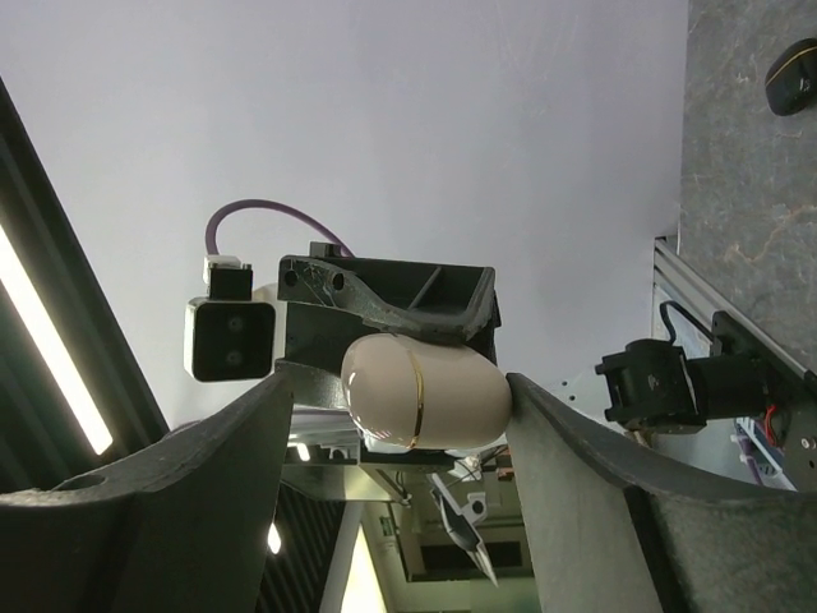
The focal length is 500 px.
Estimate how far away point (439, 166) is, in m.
0.725
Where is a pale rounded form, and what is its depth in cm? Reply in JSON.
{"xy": [418, 395], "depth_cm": 12.4}
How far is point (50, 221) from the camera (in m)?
2.172
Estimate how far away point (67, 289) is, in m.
2.228
